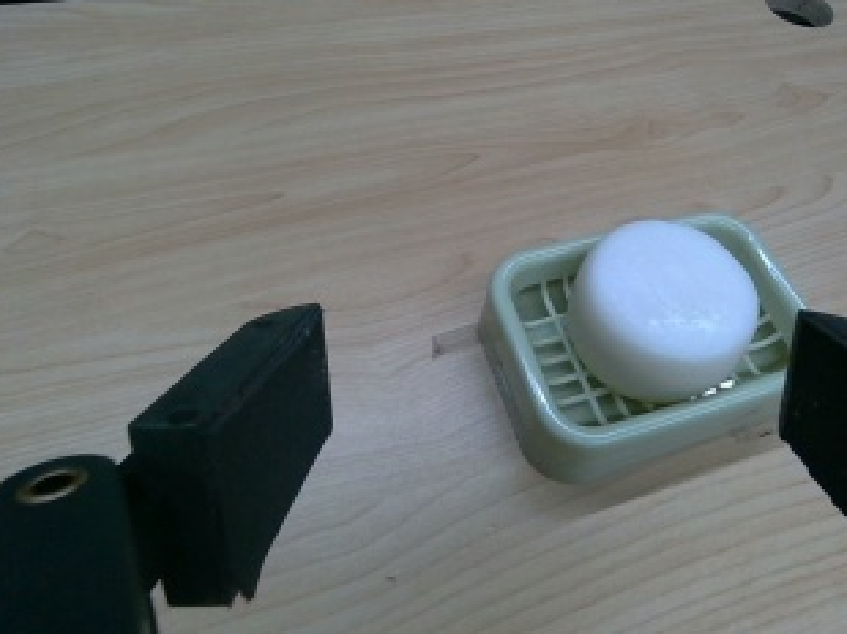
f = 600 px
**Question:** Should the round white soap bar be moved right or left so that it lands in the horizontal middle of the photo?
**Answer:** left

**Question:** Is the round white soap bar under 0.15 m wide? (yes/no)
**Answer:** Yes

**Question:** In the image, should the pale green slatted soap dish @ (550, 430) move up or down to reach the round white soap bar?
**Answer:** up

